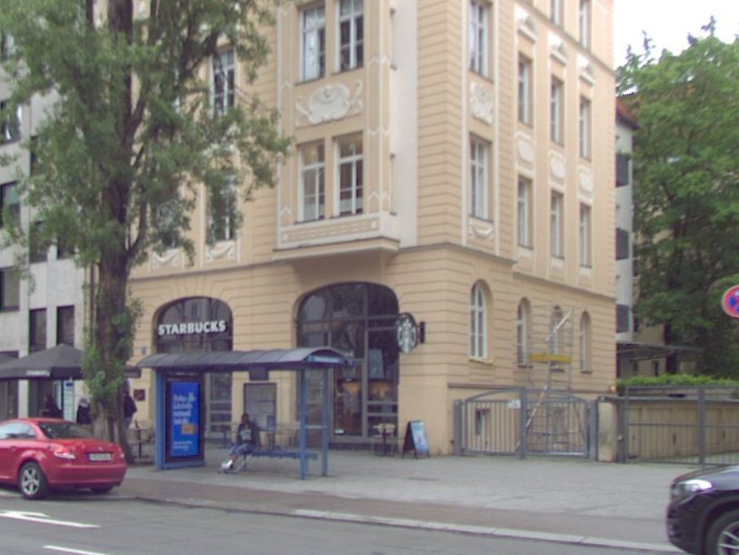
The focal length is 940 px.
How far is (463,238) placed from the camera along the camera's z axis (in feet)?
87.4

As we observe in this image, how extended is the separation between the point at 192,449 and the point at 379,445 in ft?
21.7

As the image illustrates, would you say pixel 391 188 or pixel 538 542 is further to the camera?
pixel 391 188

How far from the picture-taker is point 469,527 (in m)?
12.5

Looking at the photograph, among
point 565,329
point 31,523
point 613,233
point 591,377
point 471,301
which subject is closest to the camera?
point 31,523

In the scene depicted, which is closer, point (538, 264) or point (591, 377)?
point (538, 264)

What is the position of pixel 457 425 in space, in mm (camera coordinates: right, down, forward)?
(2260, 3793, 25288)

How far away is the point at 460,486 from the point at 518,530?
19.6 ft

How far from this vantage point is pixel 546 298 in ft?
111

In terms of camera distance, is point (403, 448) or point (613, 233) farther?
point (613, 233)

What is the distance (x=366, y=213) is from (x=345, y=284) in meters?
2.30

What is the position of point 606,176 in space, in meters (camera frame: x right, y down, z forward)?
(9.03, -3.72, 39.77)

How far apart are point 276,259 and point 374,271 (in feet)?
9.58

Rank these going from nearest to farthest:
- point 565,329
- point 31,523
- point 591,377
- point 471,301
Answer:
point 31,523 < point 471,301 < point 565,329 < point 591,377

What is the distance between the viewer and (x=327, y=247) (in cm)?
2672

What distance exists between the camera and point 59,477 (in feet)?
47.4

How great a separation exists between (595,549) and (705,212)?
4738cm

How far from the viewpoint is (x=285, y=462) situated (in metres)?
22.6

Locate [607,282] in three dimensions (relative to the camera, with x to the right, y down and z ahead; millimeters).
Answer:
(9077, 270, 39192)

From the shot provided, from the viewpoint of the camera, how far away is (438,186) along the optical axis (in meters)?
26.1

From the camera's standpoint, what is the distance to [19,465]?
584 inches

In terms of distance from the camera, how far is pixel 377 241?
25879 millimetres

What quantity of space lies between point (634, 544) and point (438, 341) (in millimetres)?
14254
